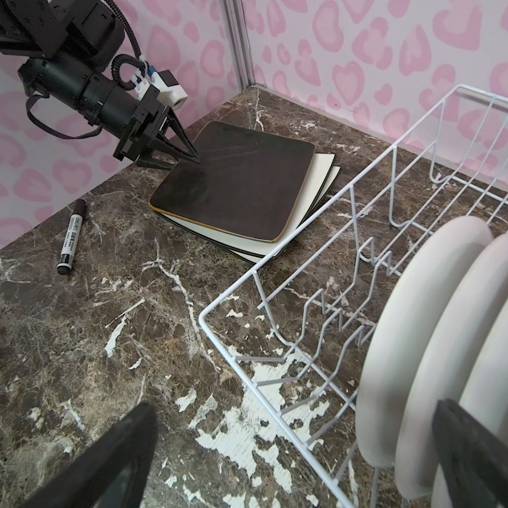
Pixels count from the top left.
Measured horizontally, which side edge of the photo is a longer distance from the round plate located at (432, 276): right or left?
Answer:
Left
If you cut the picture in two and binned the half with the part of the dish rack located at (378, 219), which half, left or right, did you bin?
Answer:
Right
